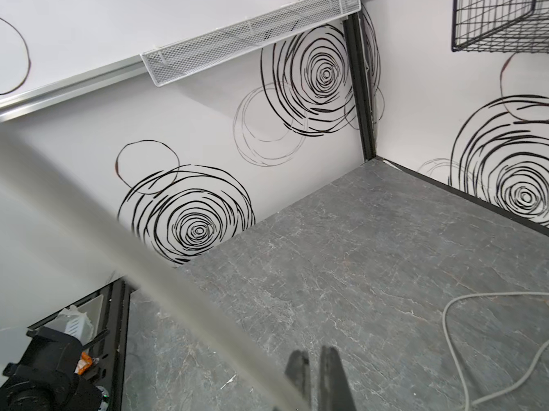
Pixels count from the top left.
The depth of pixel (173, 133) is 0.651 m.
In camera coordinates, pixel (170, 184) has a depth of 0.690 m.
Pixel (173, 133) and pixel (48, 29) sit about 0.239 m from each other.
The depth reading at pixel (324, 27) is 0.671 m.
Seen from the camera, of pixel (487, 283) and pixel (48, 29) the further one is pixel (48, 29).
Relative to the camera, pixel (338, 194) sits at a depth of 0.697 m.
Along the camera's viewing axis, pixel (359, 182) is 0.704 m out.
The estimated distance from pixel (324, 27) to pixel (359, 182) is 0.373 m.
